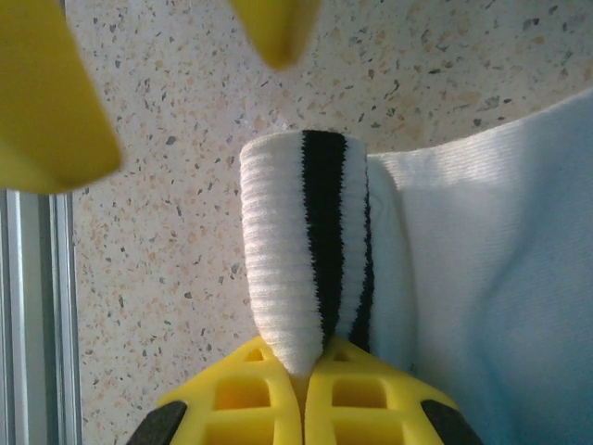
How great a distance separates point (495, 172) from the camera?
90 mm

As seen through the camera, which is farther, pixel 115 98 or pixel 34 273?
pixel 34 273

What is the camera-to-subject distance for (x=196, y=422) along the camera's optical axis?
5.7 cm

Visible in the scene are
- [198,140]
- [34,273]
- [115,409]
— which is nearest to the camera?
[198,140]

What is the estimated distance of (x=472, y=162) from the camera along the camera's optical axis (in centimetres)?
9.3

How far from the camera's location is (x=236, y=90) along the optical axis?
0.433ft

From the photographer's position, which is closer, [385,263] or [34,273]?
[385,263]

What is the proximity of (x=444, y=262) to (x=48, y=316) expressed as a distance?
0.209 meters

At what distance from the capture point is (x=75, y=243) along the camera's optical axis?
0.559 ft

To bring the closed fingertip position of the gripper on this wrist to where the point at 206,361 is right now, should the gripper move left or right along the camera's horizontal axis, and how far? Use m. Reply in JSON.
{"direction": "left", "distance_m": 0.037}

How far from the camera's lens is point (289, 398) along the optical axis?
63 mm

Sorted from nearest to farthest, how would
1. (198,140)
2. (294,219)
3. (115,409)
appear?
(294,219)
(198,140)
(115,409)

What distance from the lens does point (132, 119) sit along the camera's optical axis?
15.4cm

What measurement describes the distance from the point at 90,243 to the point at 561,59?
0.185m

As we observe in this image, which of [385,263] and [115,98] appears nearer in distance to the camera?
[385,263]

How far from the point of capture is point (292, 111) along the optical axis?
123 mm

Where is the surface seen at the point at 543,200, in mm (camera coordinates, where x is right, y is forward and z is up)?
(59, 86, 6)

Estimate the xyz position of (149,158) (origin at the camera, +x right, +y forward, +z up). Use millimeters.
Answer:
(-61, 150, 28)

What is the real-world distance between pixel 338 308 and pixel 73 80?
6.6 centimetres

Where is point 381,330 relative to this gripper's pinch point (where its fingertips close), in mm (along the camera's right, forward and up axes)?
(21, 3, 7)

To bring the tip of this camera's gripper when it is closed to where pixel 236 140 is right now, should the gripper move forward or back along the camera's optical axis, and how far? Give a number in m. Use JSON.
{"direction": "forward", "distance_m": 0.039}

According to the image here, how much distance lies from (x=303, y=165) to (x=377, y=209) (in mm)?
27

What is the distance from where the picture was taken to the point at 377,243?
0.096 meters

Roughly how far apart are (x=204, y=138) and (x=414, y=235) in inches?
3.38

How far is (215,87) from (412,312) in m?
0.105

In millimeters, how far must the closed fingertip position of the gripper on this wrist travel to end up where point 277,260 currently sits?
31

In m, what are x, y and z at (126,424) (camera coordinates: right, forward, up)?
(-0.075, 0.157, -0.086)
